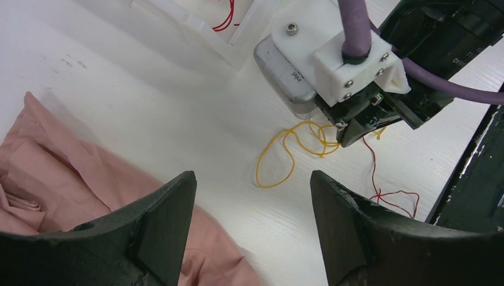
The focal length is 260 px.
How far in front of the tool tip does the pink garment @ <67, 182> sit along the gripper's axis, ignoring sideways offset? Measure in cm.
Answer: 5.5
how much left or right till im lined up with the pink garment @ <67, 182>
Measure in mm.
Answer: left by 190
